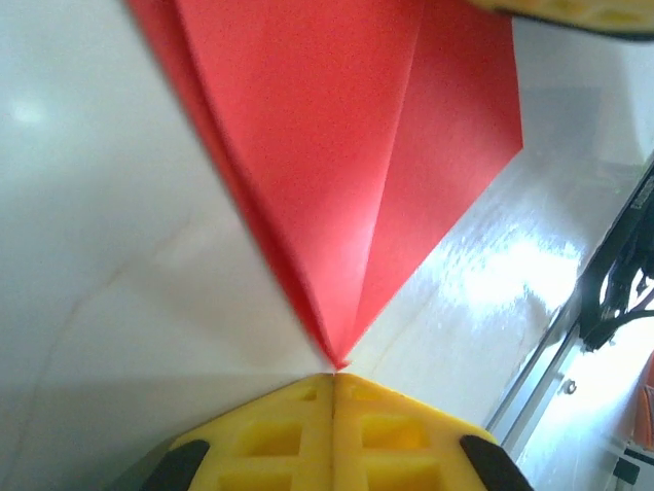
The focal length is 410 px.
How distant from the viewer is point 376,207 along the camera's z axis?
9.3 cm

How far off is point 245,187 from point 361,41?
3.7 centimetres

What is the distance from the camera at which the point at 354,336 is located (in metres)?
0.098

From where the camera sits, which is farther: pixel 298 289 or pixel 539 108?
pixel 539 108

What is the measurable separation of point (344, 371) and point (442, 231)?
48 millimetres

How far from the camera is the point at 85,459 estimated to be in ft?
0.202

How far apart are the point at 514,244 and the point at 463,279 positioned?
3.8 cm

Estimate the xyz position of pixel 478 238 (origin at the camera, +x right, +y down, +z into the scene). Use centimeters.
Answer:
(5.0, -0.2, 13.2)

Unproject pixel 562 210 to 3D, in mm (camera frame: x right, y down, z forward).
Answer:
(108, -16, 183)

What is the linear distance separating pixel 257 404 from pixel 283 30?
67mm

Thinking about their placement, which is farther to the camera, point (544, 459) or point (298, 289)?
point (544, 459)

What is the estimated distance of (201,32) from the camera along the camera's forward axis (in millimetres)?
57

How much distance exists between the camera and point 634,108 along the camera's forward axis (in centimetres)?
22.6

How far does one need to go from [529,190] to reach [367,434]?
0.118m

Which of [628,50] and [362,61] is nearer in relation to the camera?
[362,61]

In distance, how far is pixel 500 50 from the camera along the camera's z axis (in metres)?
0.114

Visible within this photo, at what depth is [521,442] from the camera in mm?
223

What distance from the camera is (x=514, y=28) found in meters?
0.117

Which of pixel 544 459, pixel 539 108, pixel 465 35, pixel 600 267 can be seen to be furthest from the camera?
pixel 544 459

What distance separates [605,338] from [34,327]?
290mm

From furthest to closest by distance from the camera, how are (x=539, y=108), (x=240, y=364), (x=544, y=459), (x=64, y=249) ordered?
1. (x=544, y=459)
2. (x=539, y=108)
3. (x=240, y=364)
4. (x=64, y=249)

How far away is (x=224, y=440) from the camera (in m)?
0.065

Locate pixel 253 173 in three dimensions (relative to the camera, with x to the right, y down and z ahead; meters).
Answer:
(-0.012, -0.012, 0.069)
